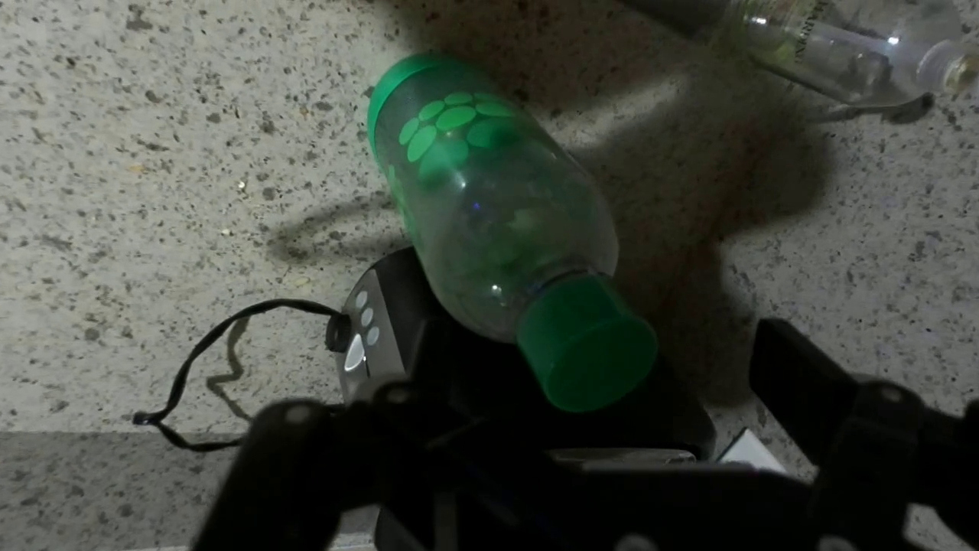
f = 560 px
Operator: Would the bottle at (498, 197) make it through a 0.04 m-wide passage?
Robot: nope
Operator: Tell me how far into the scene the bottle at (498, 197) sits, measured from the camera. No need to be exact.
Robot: 0.21 m
